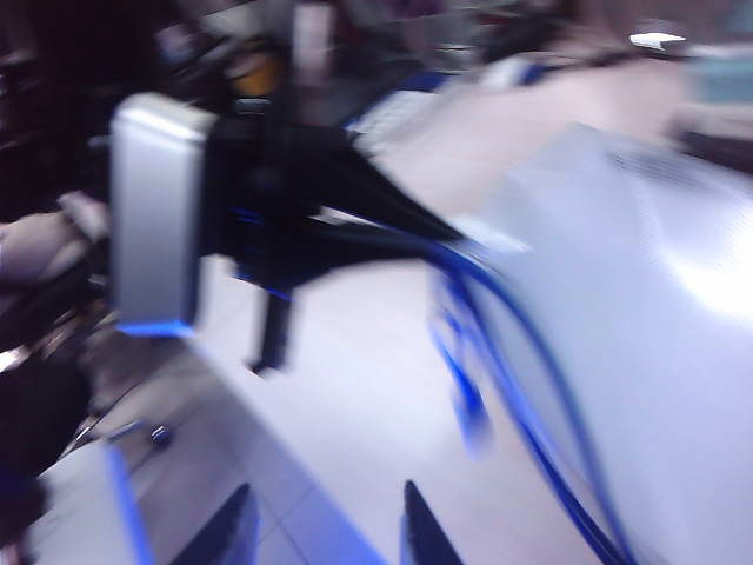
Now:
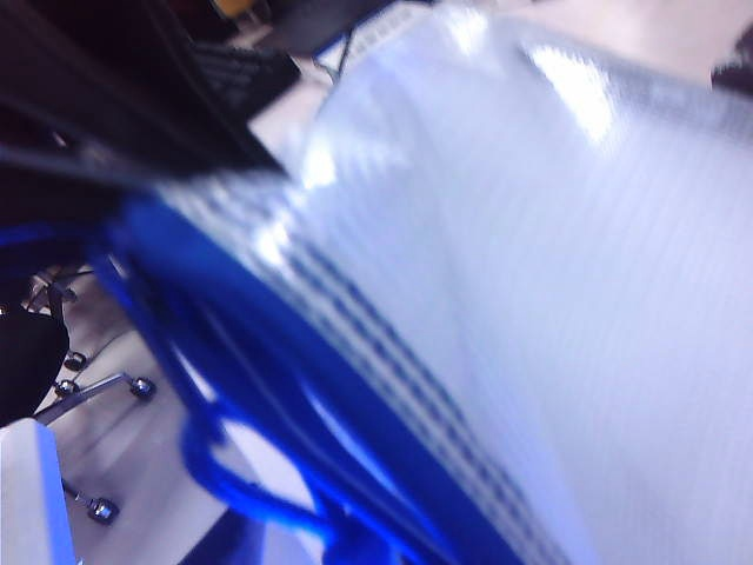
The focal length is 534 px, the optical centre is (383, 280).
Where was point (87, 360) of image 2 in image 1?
[107, 407]
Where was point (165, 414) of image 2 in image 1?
[183, 460]
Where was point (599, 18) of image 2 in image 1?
[577, 102]
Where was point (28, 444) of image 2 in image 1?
[102, 460]
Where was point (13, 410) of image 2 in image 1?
[43, 453]
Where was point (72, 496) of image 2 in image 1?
hidden
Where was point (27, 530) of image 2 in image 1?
[109, 527]
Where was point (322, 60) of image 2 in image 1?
hidden
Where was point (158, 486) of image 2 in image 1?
[176, 530]
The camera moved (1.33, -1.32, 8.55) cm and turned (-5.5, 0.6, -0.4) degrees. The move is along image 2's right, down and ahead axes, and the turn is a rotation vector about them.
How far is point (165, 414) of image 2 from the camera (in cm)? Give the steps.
Same point in image 1: (183, 460)
Lens distortion: small
Without the rotation = (183, 460) rotated by (5.5, -0.6, 0.4) degrees = (181, 404)
Disparity in x = 181 - 165 = 16 px
Pixels from centre = 181 - 383 = -202 px
Depth = (focal length × move right - pixels from centre × move ahead) / disparity = (534 × 1.33 - (-202) × 8.55) / 16 = (710.22 - (-1727.1)) / 16 = 2437.32 / 16 = 152.3 cm
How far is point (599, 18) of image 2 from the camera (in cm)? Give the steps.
Same point in image 1: (577, 102)
Lens distortion: small
Without the rotation = (577, 102) rotated by (5.5, -0.6, 0.4) degrees = (579, 45)
Disparity in y = 45 - 18 = 27 px
Pixels from centre = 45 - 280 = -235 px
Depth = (focal length × move down - pixels from centre × move ahead) / disparity = (534 × (-1.32) - (-235) × 8.55) / 27 = (-704.88 - (-2009.25)) / 27 = 1304.37 / 27 = 48.3 cm
